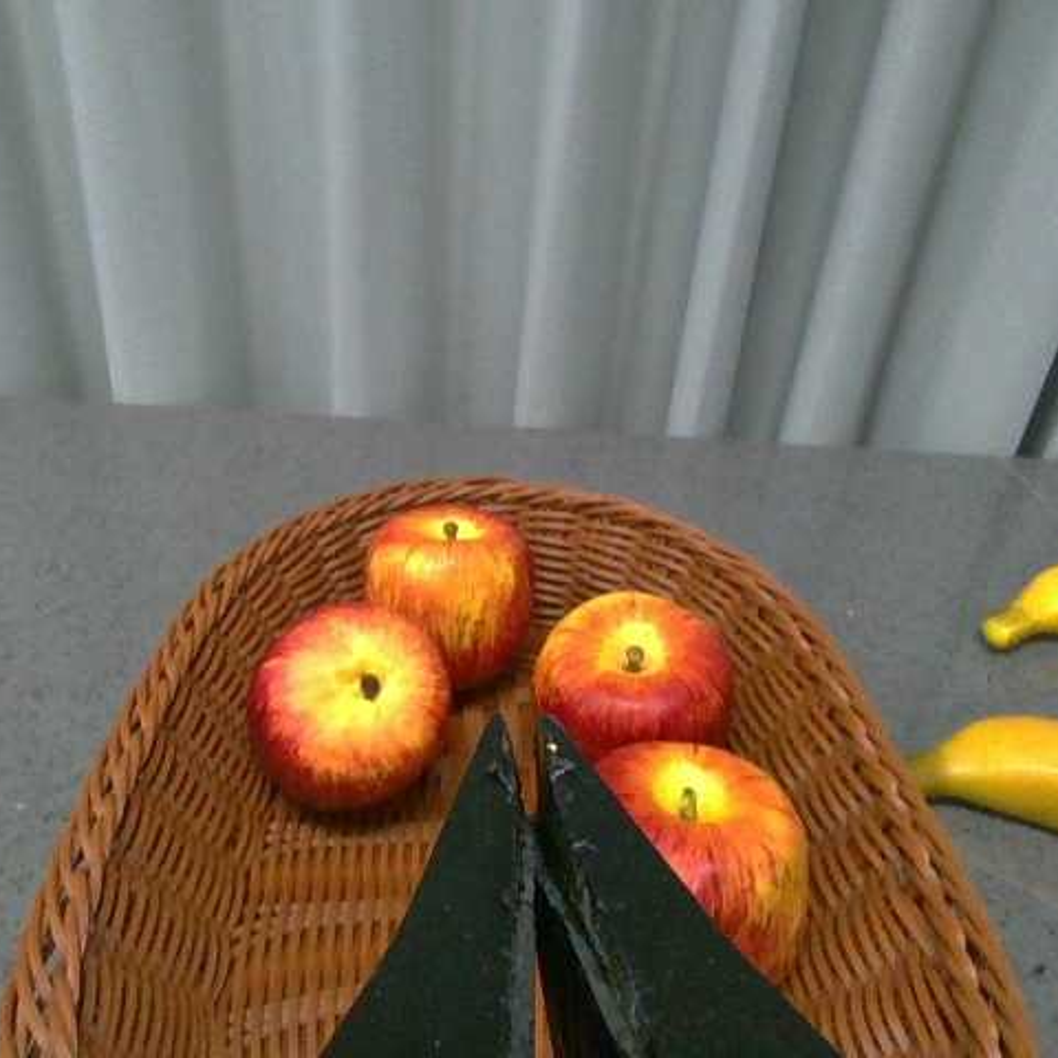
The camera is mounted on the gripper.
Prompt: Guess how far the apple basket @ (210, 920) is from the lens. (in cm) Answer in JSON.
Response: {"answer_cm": 26.4}

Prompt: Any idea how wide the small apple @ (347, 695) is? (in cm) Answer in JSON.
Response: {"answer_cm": 6.7}

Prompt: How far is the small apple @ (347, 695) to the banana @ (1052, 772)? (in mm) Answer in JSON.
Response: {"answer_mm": 256}

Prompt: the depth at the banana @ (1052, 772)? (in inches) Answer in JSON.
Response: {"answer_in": 12.4}

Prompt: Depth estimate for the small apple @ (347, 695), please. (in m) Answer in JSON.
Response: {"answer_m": 0.277}

